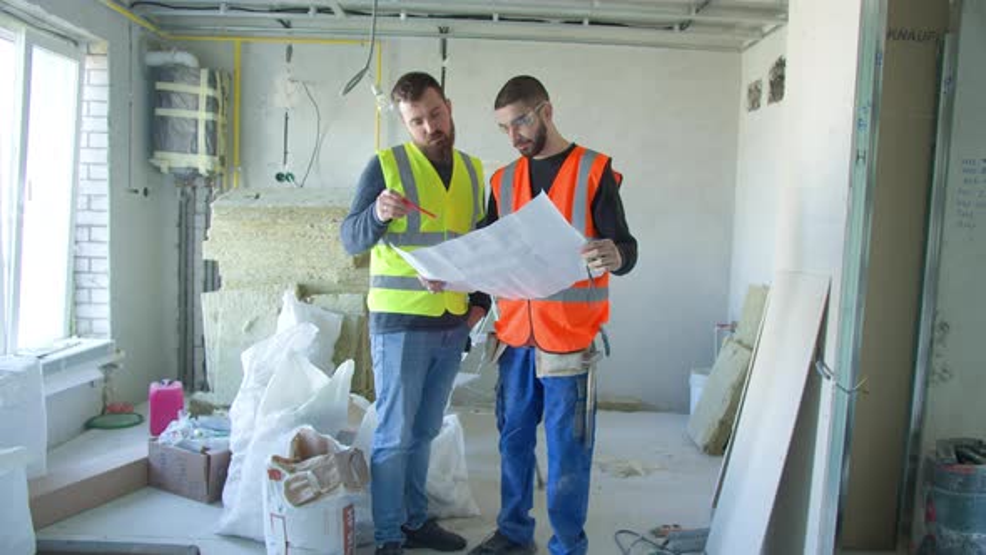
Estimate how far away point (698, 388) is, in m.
4.109
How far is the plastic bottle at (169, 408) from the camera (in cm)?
348.6
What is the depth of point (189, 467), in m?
2.838
